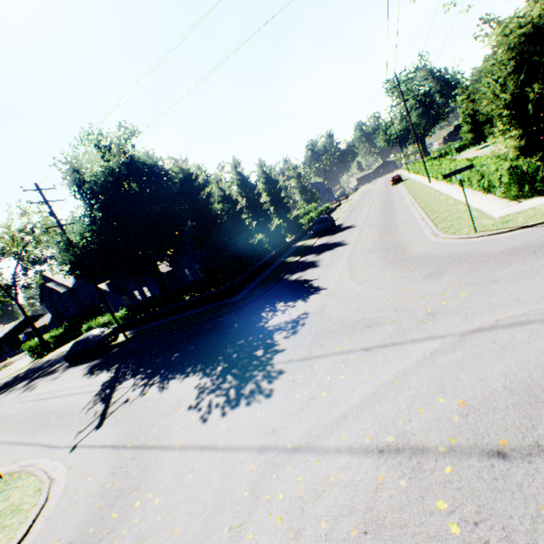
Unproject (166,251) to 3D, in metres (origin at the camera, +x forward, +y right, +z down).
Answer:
(22.62, -8.80, -1.73)

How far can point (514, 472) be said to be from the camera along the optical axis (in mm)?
3100

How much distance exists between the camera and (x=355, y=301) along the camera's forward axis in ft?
30.7

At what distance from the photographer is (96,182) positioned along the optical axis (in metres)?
20.2

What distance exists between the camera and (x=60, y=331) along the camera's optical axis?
119 ft

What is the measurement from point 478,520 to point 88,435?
32.8ft

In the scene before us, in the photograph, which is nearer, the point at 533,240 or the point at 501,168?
the point at 533,240

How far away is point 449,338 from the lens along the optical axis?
5.62 meters

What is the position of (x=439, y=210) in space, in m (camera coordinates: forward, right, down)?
(16.25, 9.98, -3.68)

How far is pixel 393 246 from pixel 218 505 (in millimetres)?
12611

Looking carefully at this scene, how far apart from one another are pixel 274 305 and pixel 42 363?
29.3 m

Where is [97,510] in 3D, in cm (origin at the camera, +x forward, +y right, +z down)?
(533, -342, 467)

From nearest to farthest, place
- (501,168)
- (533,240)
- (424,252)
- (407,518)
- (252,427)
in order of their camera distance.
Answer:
(407,518) → (252,427) → (533,240) → (424,252) → (501,168)

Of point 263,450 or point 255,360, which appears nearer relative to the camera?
point 263,450

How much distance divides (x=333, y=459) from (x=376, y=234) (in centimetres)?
1596

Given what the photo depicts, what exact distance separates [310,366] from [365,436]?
2.56 metres

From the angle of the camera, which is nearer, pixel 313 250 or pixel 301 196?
pixel 313 250

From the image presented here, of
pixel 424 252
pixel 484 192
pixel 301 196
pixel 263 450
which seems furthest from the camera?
pixel 301 196

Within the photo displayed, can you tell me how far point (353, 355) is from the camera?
649 cm

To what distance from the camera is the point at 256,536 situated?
363 centimetres

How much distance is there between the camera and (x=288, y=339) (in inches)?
347

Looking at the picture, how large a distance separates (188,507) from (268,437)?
1.66m

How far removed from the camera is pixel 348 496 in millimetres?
3611
